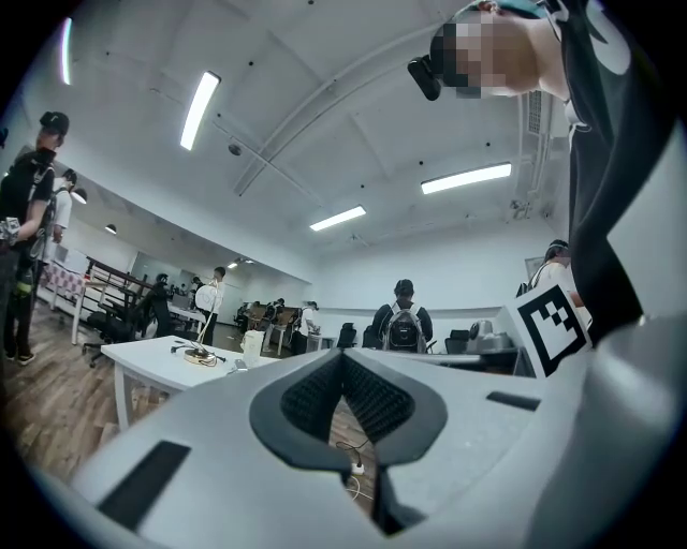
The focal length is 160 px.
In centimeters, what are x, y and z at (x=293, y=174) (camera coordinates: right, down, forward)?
(-88.3, -180.7, 267.5)

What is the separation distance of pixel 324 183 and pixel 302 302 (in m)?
3.439

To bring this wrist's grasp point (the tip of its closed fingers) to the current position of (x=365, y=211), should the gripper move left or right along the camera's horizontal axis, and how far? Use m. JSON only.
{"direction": "right", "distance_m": 0.388}

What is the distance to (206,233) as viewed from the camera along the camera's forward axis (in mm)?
2555

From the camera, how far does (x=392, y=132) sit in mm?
1760

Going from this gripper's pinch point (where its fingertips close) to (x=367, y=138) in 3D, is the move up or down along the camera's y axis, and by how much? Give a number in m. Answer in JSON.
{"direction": "up", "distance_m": 1.879}

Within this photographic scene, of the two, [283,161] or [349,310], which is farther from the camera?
[349,310]

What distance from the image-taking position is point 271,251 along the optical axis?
3.730 metres

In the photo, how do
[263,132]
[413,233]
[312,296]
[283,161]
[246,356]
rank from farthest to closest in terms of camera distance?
[312,296] > [413,233] > [283,161] > [263,132] > [246,356]

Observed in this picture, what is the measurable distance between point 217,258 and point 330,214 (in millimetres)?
4903

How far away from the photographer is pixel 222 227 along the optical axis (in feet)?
9.275

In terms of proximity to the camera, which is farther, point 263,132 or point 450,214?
point 450,214

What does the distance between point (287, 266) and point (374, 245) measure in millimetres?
2296

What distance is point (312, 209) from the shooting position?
3.537 m

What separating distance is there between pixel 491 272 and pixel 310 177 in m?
3.745

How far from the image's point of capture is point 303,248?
15.005 feet

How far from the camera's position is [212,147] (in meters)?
2.042

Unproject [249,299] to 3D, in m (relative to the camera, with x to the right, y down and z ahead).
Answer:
(-3.882, 1.208, 6.269)

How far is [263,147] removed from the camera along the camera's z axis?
80.48 inches

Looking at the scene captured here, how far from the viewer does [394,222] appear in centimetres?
347.0

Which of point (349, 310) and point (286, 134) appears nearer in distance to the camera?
point (286, 134)

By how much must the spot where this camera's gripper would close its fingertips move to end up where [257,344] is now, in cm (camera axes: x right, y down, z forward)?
(-44.3, 32.8, 62.9)

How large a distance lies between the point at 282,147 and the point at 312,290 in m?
3.654

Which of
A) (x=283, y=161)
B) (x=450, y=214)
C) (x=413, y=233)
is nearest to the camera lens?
(x=283, y=161)

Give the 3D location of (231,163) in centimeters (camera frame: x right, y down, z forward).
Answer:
(-212.8, -209.5, 242.8)

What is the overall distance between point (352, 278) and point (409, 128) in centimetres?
326.2

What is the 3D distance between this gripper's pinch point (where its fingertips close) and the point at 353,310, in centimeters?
384.2
